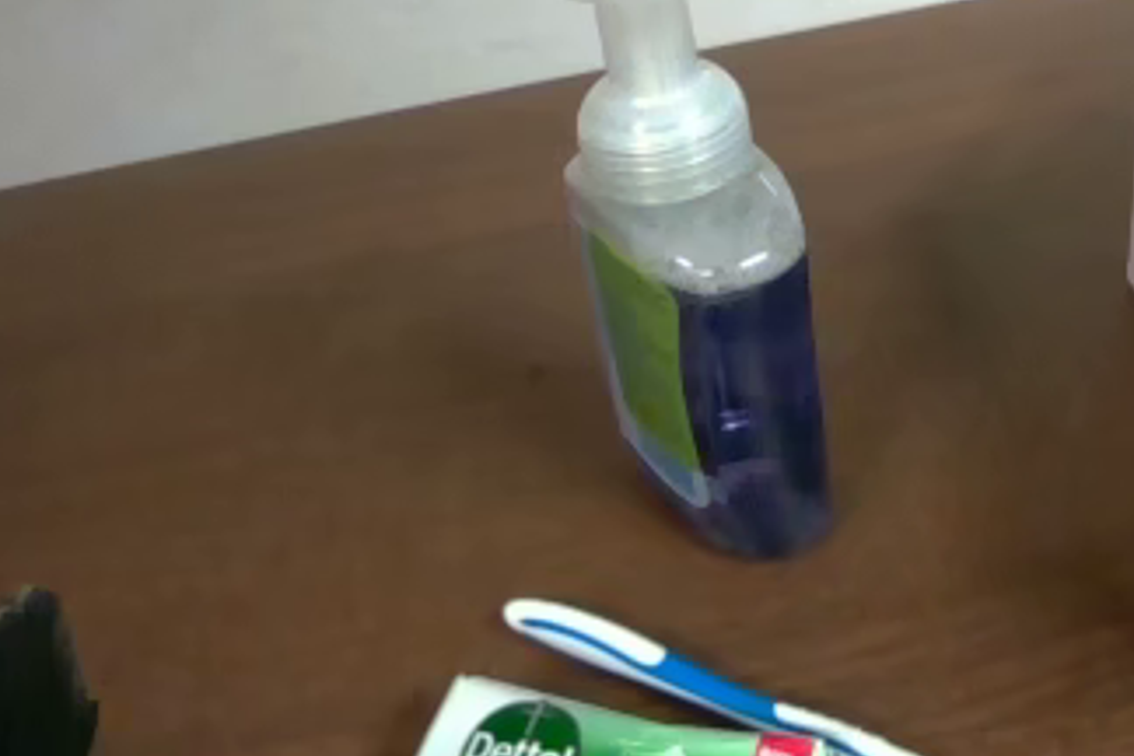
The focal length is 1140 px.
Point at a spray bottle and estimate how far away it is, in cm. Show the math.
Position in the image: (680, 194)
Endpoints: (583, 245), (792, 201)
Size in pixels = sqrt((792 - 583)^2 + (245 - 201)^2) = 214 px
Real size: about 5.1 cm
Distance = focal length * real size / size in pixels = 1140 * 5.1 / 214 = 27.2 cm
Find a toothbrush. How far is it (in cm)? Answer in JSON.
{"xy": [561, 628], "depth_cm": 29.6}
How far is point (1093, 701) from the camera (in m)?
0.264
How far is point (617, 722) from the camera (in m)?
0.244
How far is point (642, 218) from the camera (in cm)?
26.3
